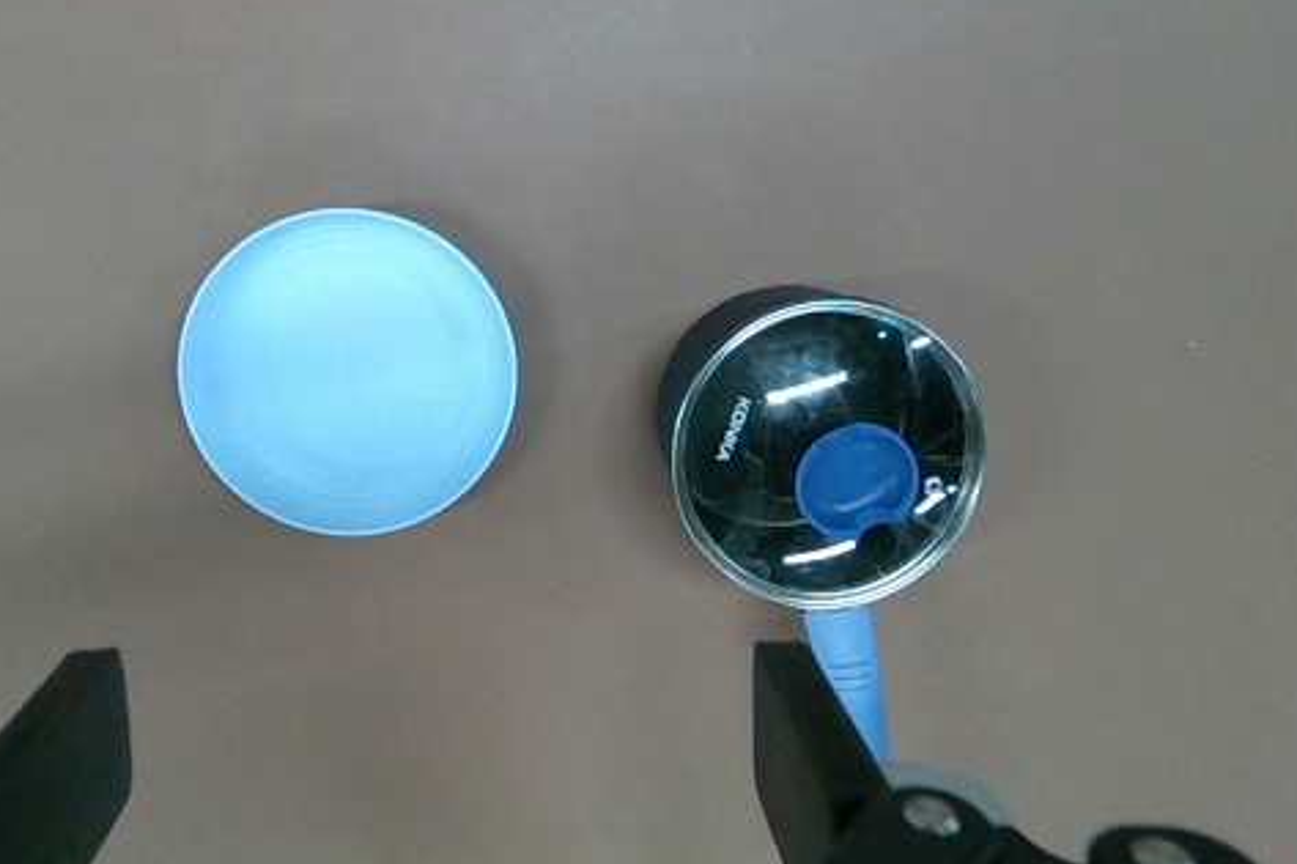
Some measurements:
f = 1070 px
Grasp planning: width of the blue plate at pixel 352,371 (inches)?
7.9
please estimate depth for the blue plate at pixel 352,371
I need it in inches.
25.5
